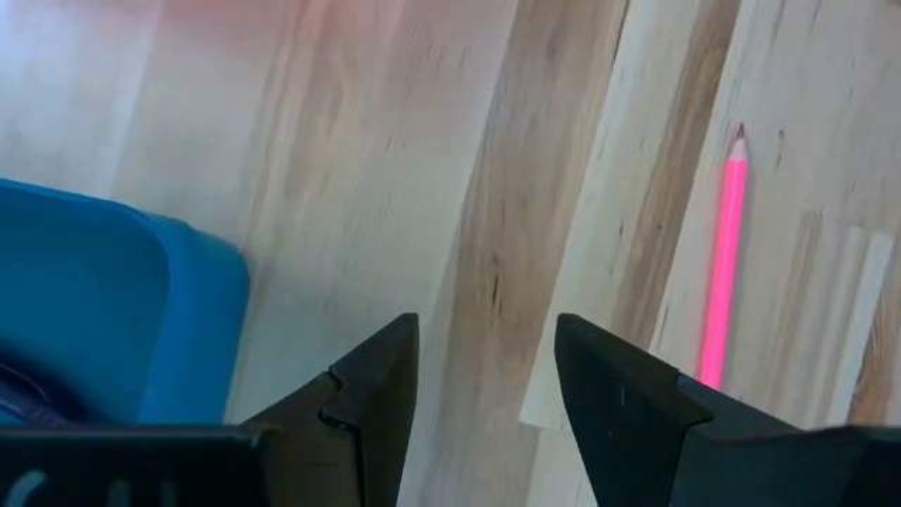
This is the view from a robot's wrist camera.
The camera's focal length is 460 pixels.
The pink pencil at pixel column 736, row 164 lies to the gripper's right.
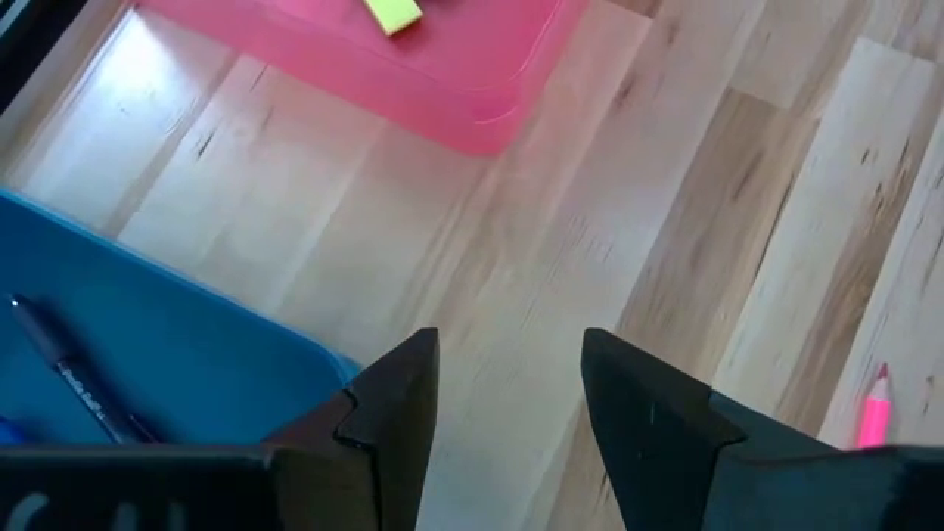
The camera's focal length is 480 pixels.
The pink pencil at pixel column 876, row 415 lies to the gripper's right.
